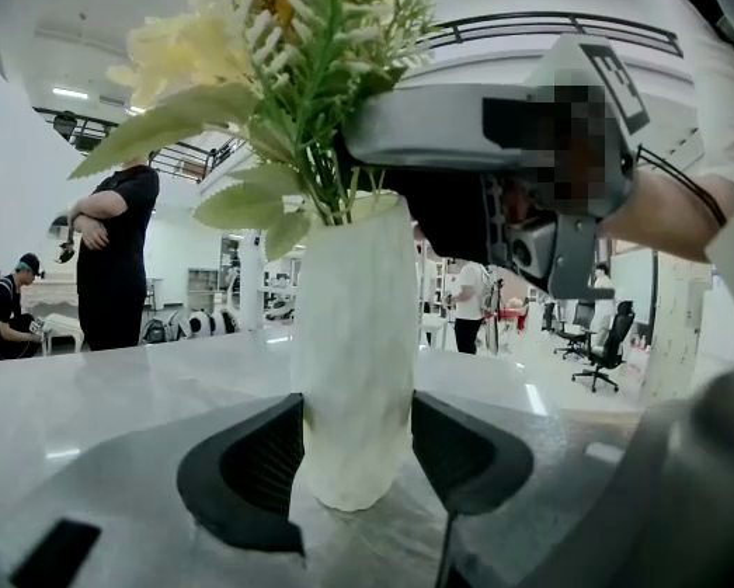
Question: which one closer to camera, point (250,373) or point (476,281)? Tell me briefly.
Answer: That would be point (250,373).

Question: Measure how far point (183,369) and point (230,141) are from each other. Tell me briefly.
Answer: Roughly 513.1 centimetres.

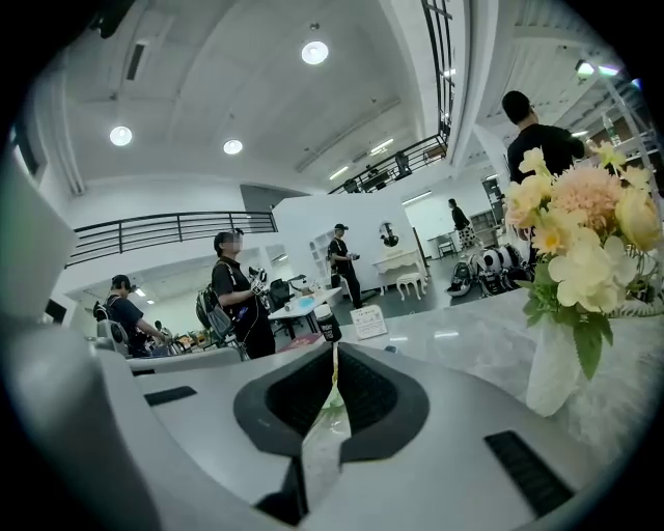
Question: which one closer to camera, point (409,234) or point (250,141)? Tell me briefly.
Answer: That would be point (409,234).

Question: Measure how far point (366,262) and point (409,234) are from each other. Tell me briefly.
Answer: Roughly 117.6 centimetres.

